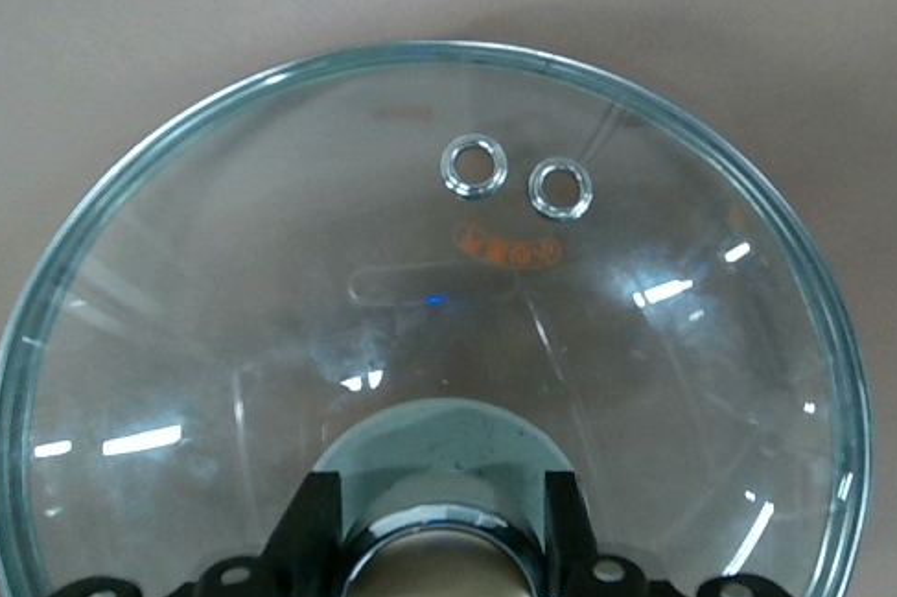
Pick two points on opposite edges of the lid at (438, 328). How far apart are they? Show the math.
True size ≈ 22.7 cm
Edges: (9, 324), (851, 333)
Apparent size = √((851 - 9)² + (333 - 324)²) = 842 px
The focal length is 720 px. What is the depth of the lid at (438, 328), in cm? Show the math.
Distance = focal length · true size / apparent size = 720 · 22.7 / 842 = 19.4 cm
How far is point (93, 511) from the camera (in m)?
0.201
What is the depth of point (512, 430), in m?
0.162
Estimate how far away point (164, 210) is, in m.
0.194
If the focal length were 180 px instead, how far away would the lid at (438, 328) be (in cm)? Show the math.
Distance = focal length · true size / apparent size = 180 · 22.7 / 842 = 4.9 cm
